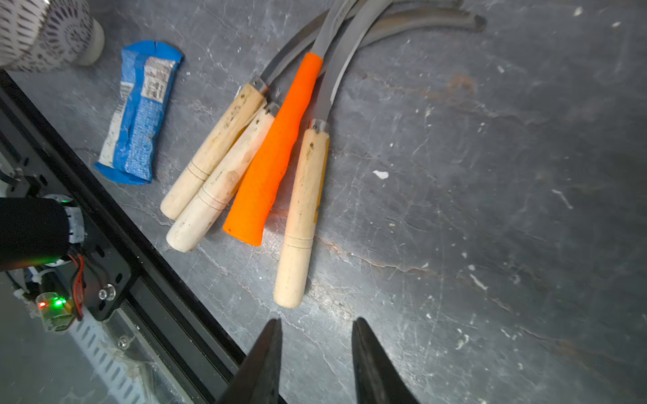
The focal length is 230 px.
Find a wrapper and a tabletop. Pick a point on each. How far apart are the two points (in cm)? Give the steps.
Wrapper: pixel (140, 112), depth: about 21.3 cm
Tabletop: pixel (490, 210), depth: about 15.9 cm
Difference in the image plane: about 30.0 cm
Depth difference = 21.3 - 15.9 = 5.4 cm
Straight-line distance = sqrt(difference in the image plane^2 + depth difference^2) = sqrt(30.0^2 + 5.4^2) = 30.5 cm
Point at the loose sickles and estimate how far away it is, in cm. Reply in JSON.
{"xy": [263, 158], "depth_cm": 17.2}
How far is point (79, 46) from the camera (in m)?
0.21
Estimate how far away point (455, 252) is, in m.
0.16
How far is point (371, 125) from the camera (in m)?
0.18
